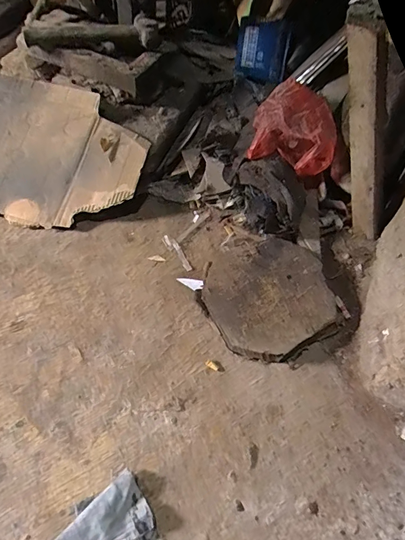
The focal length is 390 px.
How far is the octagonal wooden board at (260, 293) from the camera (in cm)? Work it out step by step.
Endpoints: (215, 327), (321, 262)
Real size ≈ 21.5 cm
Apparent size = √((321 - 215)² + (327 - 262)²) = 124 px
Depth = focal length × real size / apparent size = 390 × 21.5 / 124 = 67.6 cm
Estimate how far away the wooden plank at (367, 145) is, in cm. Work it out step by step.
Endpoints: (367, 28), (367, 239)
Real size ≈ 34.9 cm
Apparent size = 239 - 28 = 211 px
Depth = focal length × real size / apparent size = 390 × 34.9 / 211 = 64.5 cm
